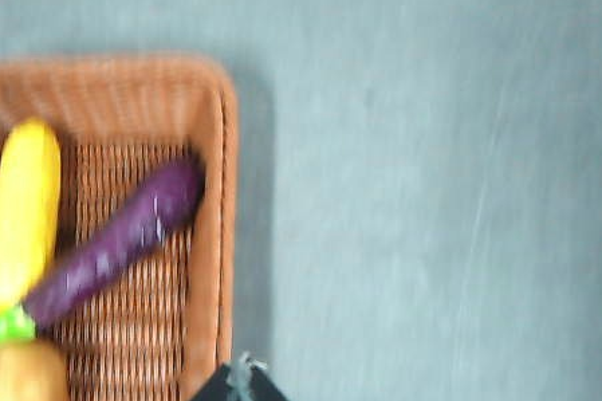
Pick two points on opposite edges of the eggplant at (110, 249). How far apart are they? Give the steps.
Real size ≈ 15.8 cm
Edges: (9, 339), (201, 169)
Size in the image = √((201 - 9)² + (339 - 169)²) = 256 px
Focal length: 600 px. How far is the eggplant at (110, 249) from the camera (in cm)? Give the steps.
Distance from the camera = focal length · real size / size in the image = 600 · 15.8 / 256 = 37.0 cm
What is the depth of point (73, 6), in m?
0.478
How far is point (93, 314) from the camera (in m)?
0.414
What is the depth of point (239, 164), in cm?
44.0
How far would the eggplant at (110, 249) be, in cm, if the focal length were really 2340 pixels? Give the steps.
Distance from the camera = focal length · real size / size in the image = 2340 · 15.8 / 256 = 144.4 cm
